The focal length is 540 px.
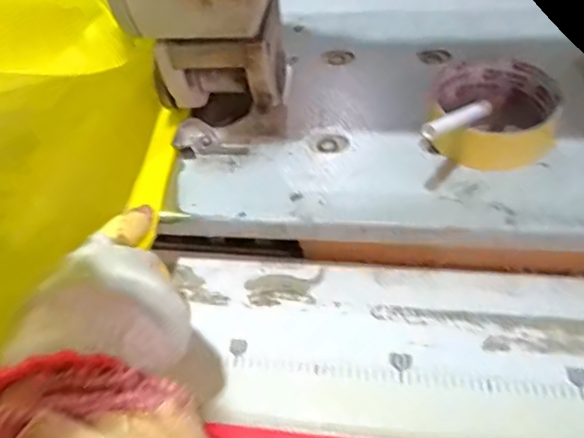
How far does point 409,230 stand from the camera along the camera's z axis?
1.076ft

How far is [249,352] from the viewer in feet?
1.107

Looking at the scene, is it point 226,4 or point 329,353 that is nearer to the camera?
point 226,4

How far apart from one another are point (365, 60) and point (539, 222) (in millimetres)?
195

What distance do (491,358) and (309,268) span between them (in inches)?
5.04

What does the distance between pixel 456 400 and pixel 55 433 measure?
21.2 cm

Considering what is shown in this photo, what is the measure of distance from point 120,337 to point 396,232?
0.568ft

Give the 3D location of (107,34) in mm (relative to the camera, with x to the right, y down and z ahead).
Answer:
(-117, -117, 341)

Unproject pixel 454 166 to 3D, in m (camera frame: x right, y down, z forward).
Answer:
(0.105, -0.034, 0.348)

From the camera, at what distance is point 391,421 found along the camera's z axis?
0.986ft

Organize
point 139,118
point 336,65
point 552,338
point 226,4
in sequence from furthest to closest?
point 336,65 → point 139,118 → point 552,338 → point 226,4

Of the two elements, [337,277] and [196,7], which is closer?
[196,7]

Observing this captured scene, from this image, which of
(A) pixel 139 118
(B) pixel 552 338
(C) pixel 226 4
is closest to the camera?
(C) pixel 226 4

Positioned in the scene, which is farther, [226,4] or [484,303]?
[484,303]

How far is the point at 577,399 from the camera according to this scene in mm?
302

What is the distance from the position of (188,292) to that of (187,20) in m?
0.175

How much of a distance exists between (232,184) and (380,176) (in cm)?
9.8

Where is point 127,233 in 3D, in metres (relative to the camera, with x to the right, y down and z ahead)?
(-0.098, 0.009, 0.322)

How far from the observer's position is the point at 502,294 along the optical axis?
348 millimetres

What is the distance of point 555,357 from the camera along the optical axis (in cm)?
32.0

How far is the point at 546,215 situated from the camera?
31.8 centimetres

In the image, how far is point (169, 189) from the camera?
361mm

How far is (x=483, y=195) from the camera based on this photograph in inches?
13.08
